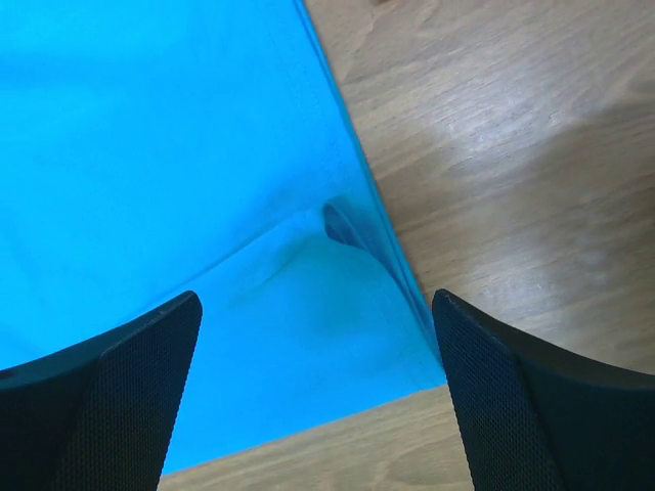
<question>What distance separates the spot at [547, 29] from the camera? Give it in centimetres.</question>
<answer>16.5 cm</answer>
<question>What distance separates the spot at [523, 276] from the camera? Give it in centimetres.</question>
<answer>18.7 cm</answer>
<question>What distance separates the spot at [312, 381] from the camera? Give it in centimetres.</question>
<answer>21.9 cm</answer>
